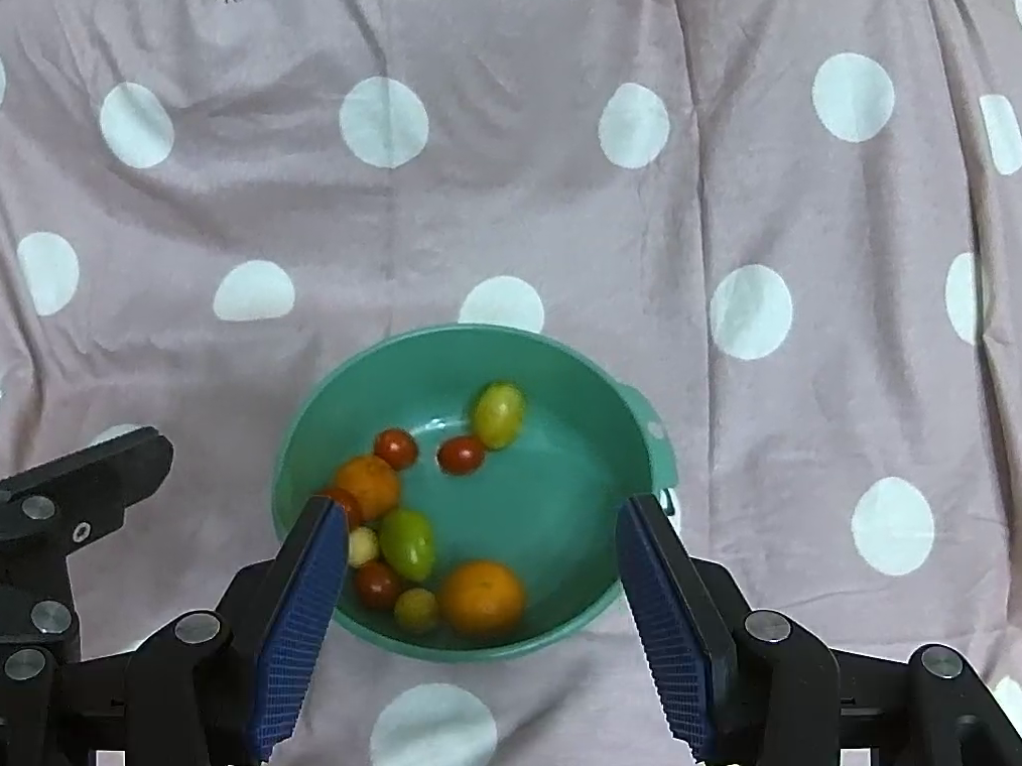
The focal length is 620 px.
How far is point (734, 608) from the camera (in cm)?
8.2
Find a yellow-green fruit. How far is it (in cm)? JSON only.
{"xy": [414, 609], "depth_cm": 31.8}
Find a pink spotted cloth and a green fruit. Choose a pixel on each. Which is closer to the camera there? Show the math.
Pink spotted cloth: at (728, 122), depth ≈ 42.4 cm
Green fruit: at (402, 531), depth ≈ 34.2 cm
Depths: 34.2 < 42.4
Closer: green fruit
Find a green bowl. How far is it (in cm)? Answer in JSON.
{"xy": [542, 500], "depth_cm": 38.4}
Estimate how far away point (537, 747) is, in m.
0.28
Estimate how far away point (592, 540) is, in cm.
36.3
